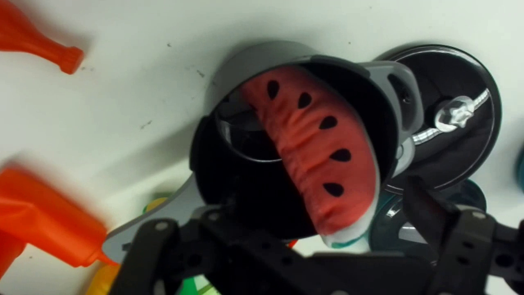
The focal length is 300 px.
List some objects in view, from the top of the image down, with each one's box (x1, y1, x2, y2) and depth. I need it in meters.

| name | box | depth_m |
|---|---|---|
| orange squeeze bottle | [0, 0, 84, 74] | 0.168 |
| black and gray pot | [103, 41, 423, 262] | 0.231 |
| black round lid | [380, 45, 501, 194] | 0.225 |
| watermelon slice plush toy | [239, 66, 380, 248] | 0.173 |
| orange squeeze bottle | [0, 164, 115, 267] | 0.213 |
| black round lid | [368, 179, 486, 262] | 0.277 |
| teal object | [331, 191, 395, 249] | 0.269 |

